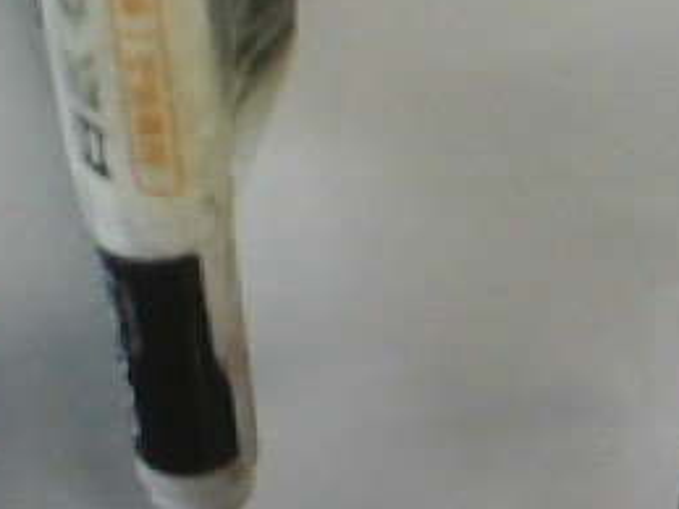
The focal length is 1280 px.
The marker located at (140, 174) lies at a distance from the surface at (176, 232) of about 0.3 in.
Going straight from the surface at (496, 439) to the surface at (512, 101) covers 1.9 in.
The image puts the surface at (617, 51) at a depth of 6.1 in.
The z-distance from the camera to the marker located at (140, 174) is 5.5 in.
